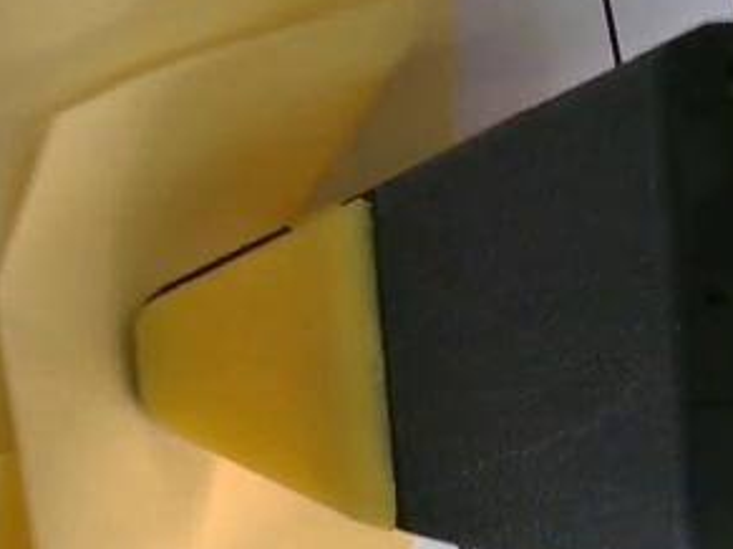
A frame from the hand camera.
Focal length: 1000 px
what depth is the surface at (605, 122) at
99 mm
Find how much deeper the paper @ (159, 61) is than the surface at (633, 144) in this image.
39 mm
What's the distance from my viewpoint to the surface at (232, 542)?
142 mm
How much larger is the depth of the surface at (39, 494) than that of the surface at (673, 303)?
20 mm
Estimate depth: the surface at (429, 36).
184 mm
